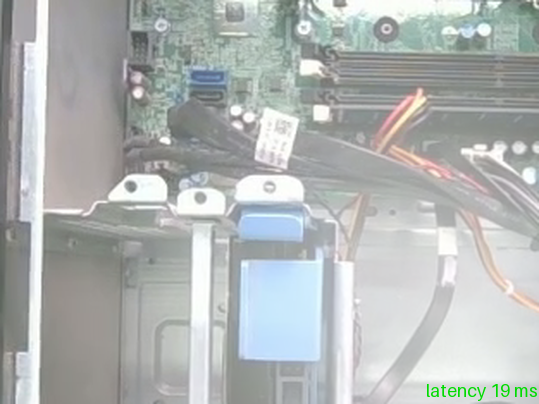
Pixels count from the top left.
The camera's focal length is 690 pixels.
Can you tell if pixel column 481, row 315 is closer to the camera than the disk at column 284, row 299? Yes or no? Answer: no
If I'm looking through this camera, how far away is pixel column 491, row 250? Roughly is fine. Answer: 13 inches
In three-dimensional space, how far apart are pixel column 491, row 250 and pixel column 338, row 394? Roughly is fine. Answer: 7 inches
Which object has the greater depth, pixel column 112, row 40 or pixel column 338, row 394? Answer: pixel column 112, row 40
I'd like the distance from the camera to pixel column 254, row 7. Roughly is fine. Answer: 13 inches
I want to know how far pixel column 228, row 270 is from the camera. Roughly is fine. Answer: 7 inches
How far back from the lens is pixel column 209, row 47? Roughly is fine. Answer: 13 inches
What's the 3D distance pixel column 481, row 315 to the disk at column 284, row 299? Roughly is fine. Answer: 7 inches
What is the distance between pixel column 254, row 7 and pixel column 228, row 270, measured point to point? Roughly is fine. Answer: 7 inches
